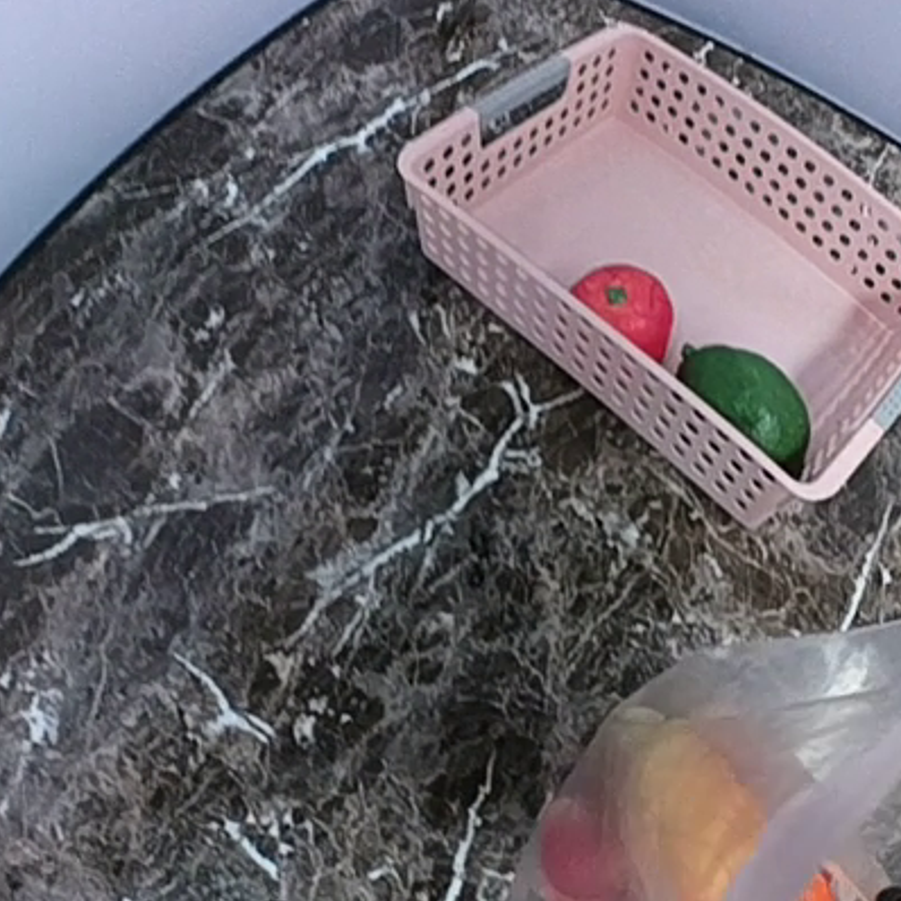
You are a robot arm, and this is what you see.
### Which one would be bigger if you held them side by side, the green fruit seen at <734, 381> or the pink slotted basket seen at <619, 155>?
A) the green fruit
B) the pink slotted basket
B) the pink slotted basket

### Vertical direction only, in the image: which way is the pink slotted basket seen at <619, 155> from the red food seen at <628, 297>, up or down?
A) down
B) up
B) up

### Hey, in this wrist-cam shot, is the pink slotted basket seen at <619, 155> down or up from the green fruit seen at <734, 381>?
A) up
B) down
A) up

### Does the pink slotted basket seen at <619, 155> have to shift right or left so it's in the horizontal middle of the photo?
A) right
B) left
B) left

